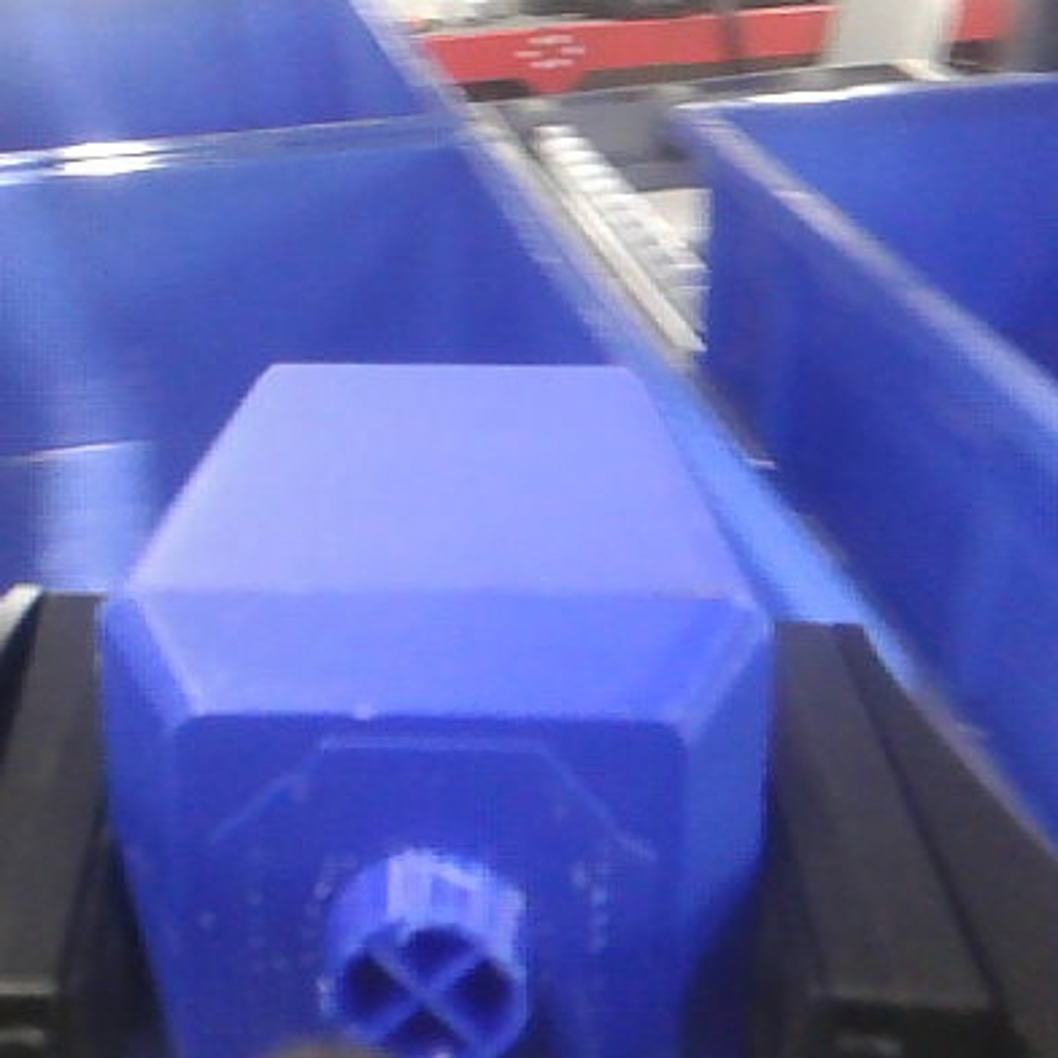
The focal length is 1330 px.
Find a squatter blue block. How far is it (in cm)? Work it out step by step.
Pixel: (435, 641)
Edge pixels: (109, 743), (765, 743)
Span in pixels = 765 - 109 = 656 px
Real span ≈ 4.1 cm
Distance from the camera = focal length * real span / span in pixels = 1330 * 4.1 / 656 = 8.3 cm
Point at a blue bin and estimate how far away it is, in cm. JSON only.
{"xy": [1005, 298], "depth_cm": 85.2}
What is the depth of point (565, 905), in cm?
8.0
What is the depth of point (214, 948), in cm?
8.3
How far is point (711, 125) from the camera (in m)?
0.735
